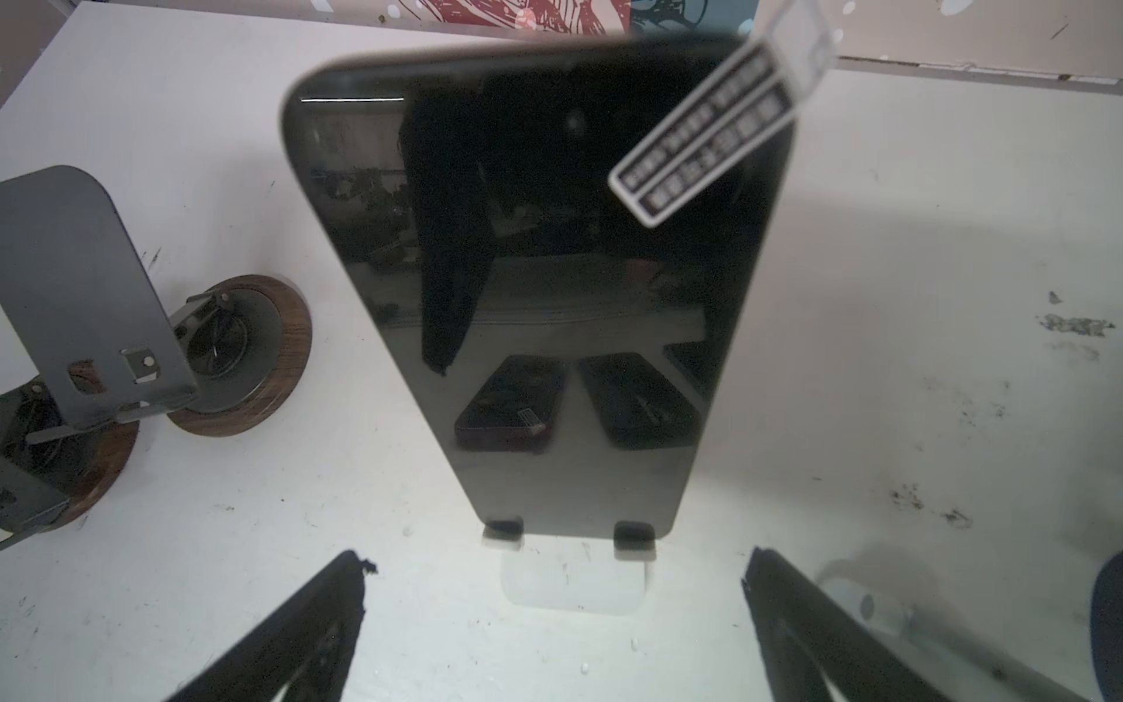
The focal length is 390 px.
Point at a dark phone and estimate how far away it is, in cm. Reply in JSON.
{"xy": [505, 420], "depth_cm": 10.0}
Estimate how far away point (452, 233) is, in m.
0.065
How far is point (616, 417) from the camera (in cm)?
9.4
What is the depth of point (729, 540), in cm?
18.4
